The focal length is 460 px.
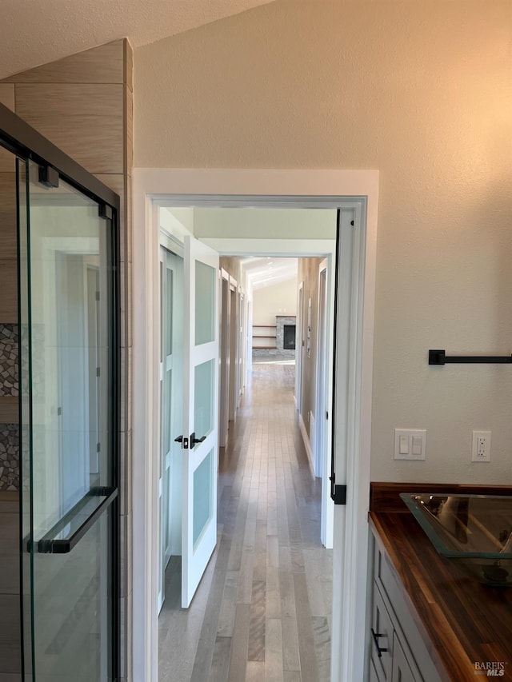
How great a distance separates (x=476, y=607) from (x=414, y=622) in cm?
17

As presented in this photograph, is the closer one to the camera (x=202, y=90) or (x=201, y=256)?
(x=202, y=90)

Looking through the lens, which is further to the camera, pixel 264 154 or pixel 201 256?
pixel 201 256

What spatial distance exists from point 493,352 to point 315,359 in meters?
3.73

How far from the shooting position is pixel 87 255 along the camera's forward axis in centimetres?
149

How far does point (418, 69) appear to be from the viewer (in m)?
1.60

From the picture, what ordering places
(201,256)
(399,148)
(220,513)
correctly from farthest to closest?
(220,513) > (201,256) > (399,148)

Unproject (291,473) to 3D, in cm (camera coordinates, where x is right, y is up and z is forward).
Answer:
(38, -142, 496)

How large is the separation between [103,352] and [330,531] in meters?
2.43

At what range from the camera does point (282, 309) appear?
1981 cm

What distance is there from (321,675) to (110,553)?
1.26 m

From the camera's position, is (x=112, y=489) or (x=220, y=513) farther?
(x=220, y=513)

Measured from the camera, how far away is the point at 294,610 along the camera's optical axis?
263cm

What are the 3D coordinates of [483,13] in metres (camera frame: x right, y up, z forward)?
(0.78, 1.12, 1.59)

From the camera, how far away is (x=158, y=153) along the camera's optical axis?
166cm

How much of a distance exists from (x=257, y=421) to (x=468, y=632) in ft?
21.4

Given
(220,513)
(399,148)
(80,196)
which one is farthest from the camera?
(220,513)

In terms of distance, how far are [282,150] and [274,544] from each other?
279 centimetres

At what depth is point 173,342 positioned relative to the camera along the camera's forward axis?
297 cm

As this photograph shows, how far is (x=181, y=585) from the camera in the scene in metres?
2.86

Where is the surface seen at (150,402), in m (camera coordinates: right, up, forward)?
(-0.39, -0.23, 1.71)

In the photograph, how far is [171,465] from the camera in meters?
2.99

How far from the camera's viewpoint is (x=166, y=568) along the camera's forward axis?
9.82ft
